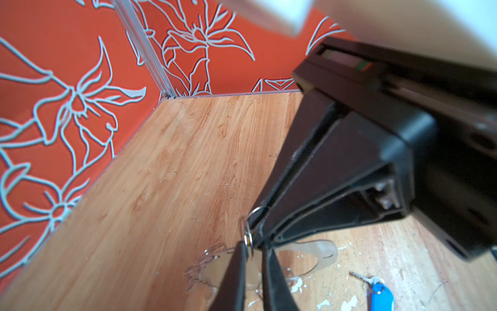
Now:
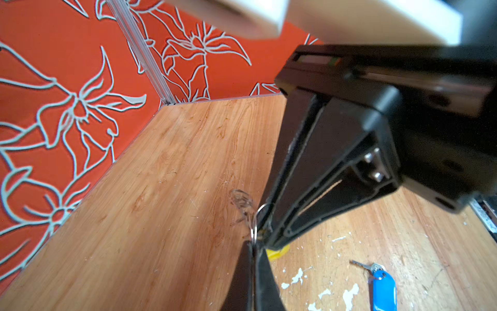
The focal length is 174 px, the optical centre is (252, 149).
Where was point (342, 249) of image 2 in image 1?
[342, 260]
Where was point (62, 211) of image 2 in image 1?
[62, 207]
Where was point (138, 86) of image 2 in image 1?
[137, 78]
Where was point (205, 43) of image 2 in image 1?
[207, 36]
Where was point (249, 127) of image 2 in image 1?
[251, 126]
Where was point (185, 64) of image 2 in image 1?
[186, 57]
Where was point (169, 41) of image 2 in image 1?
[170, 32]
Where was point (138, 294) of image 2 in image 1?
[139, 296]
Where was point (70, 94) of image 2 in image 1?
[67, 88]
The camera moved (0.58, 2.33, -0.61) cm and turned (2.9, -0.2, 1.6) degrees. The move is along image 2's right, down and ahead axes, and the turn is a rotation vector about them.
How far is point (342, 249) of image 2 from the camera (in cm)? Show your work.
Match in image 1: (342, 260)
Lens distortion: small, but non-square pixels can throw off triangulation
Estimated depth ≈ 23.8 cm
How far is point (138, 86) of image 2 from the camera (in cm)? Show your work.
Match in image 1: (137, 78)
Lens distortion: small
Without the rotation = (137, 78) rotated by (-2.9, 0.2, -1.6) degrees = (138, 91)
Parallax in y = 91 − 86 = 5 px, too small to triangulate
Estimated depth ≈ 58.8 cm
